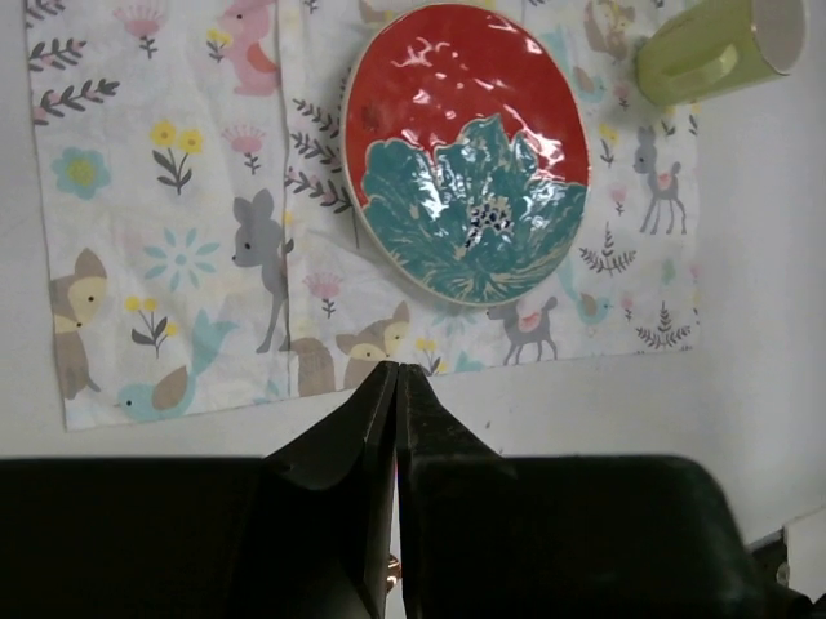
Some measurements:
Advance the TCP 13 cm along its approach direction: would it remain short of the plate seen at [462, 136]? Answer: Yes.
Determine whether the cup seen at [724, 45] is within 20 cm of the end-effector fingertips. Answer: No.
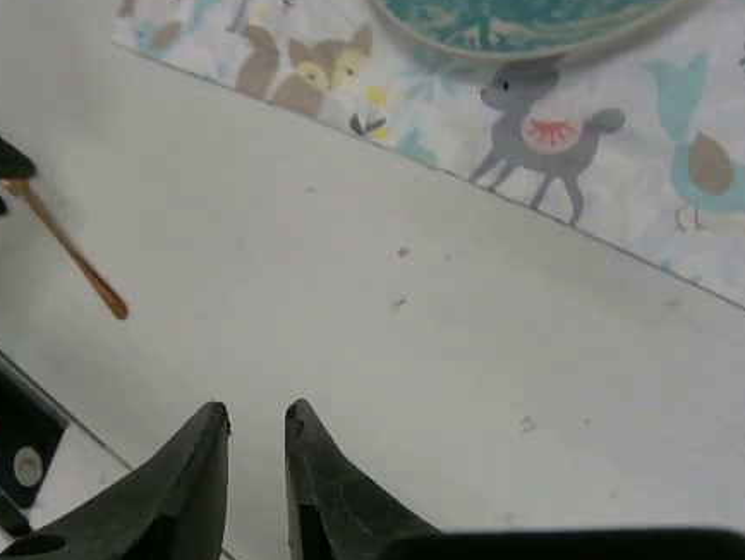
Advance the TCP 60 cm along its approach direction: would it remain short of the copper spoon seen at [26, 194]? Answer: No.
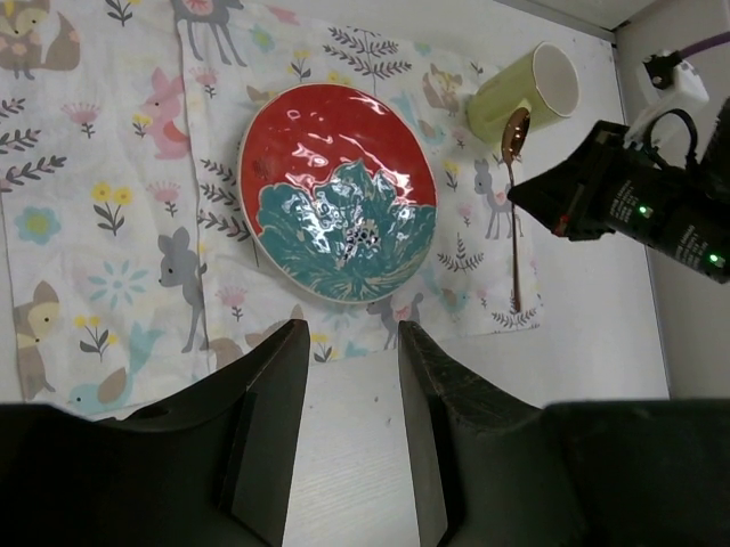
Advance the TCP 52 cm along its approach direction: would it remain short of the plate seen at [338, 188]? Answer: No.
